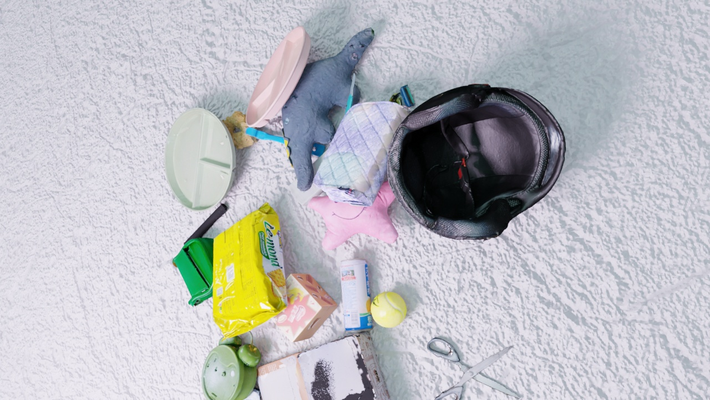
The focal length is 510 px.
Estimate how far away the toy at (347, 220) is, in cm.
98.6
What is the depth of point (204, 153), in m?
1.12
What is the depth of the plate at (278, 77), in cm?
104.5
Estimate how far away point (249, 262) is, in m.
0.97
